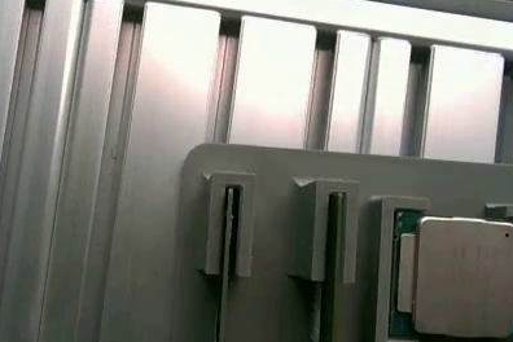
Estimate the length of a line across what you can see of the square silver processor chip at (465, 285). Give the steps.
Actual span ≈ 4.2 cm
Edge pixels: (463, 336), (469, 219)
Span in the image = √((469 - 463)² + (336 - 219)²) = 117 px
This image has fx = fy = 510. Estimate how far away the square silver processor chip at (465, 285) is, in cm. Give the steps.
Distance from the camera = focal length × actual span / span in the image = 510 × 4.2 / 117 = 18.3 cm
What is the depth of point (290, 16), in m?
0.208
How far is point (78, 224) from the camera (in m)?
0.201
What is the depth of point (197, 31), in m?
0.206
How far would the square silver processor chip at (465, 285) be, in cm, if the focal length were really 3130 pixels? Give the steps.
Distance from the camera = focal length × actual span / span in the image = 3130 × 4.2 / 117 = 112.4 cm
